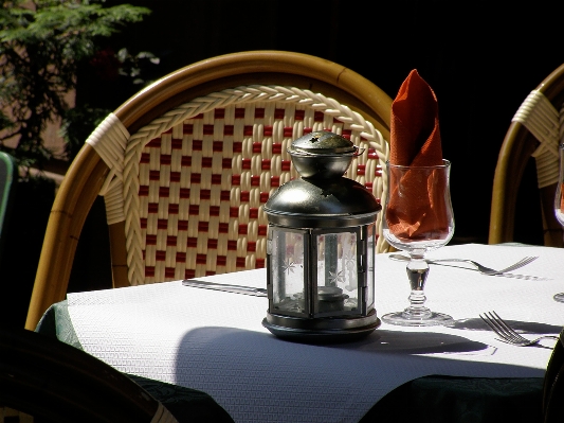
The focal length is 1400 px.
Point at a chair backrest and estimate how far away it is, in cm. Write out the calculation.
Position in the image: (207, 165)
Edge pixels: (39, 264), (366, 80)
Size in the image = sqrt((366 - 39)^2 + (264 - 80)^2) = 375 px
Physical size ≈ 52.8 cm
Depth = focal length * physical size / size in the image = 1400 * 52.8 / 375 = 197.1 cm
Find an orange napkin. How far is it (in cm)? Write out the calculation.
Position in the image: (416, 152)
Edge pixels: (414, 69), (418, 239)
Size in the image = sqrt((418 - 414)^2 + (239 - 69)^2) = 170 px
Physical size ≈ 17.1 cm
Depth = focal length * physical size / size in the image = 1400 * 17.1 / 170 = 140.8 cm
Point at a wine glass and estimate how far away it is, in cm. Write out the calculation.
Position in the image: (418, 230)
Edge pixels: (416, 325), (418, 166)
Size in the image = sqrt((418 - 416)^2 + (325 - 166)^2) = 159 px
Physical size ≈ 15.9 cm
Depth = focal length * physical size / size in the image = 1400 * 15.9 / 159 = 140.0 cm
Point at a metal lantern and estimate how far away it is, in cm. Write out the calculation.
Position in the image: (322, 246)
Edge pixels: (320, 339), (322, 131)
Size in the image = sqrt((322 - 320)^2 + (339 - 131)^2) = 208 px
Physical size ≈ 19.7 cm
Depth = focal length * physical size / size in the image = 1400 * 19.7 / 208 = 132.6 cm
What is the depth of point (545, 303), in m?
1.464
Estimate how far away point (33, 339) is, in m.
0.975
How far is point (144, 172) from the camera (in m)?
1.968
